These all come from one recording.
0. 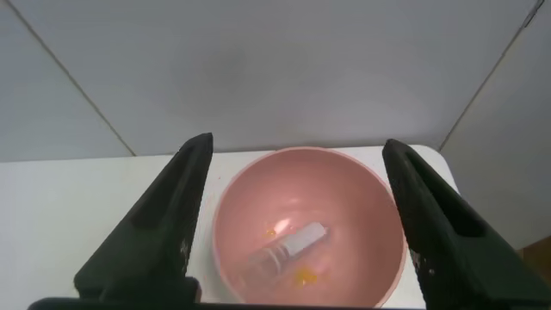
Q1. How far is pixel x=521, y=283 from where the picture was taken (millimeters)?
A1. 63 millimetres

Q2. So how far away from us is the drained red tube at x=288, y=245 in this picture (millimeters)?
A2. 231 millimetres

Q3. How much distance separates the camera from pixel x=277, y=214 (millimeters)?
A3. 273 millimetres

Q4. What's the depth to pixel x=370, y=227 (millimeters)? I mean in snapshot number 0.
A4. 241 millimetres

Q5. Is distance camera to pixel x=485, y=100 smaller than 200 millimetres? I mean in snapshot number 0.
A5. no

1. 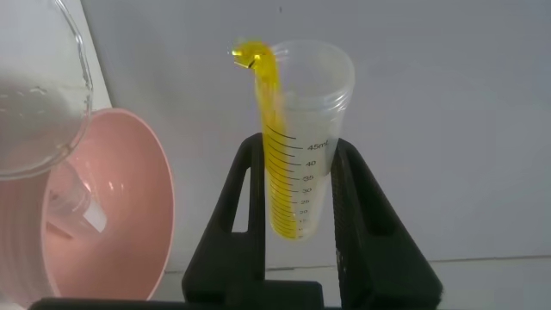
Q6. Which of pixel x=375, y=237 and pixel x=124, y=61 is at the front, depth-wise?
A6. pixel x=375, y=237

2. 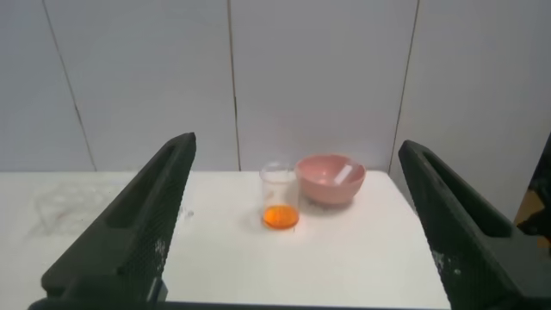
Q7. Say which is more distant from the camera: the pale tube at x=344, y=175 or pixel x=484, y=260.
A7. the pale tube at x=344, y=175

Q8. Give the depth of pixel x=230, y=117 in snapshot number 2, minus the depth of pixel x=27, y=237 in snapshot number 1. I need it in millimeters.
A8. 552 millimetres

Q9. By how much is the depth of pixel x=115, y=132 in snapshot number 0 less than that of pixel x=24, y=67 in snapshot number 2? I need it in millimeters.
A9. 320 millimetres

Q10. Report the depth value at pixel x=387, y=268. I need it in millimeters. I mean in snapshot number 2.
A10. 448 millimetres

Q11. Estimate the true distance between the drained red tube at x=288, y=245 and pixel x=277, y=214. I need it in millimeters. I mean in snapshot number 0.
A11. 47 millimetres

